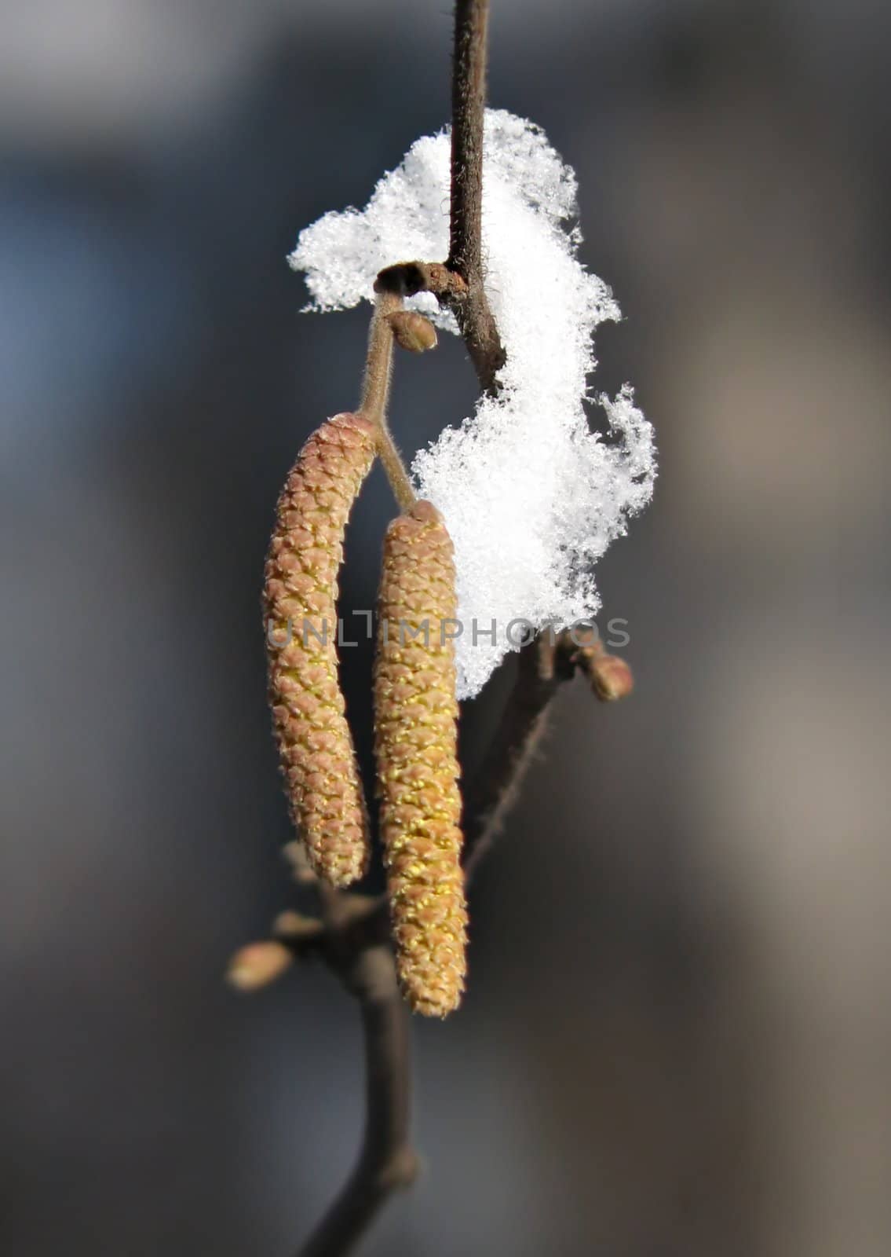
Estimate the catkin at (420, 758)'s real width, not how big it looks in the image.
About 0.005 m across.
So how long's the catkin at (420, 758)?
It's 0.033 m long.
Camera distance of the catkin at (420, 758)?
0.111 m or so.
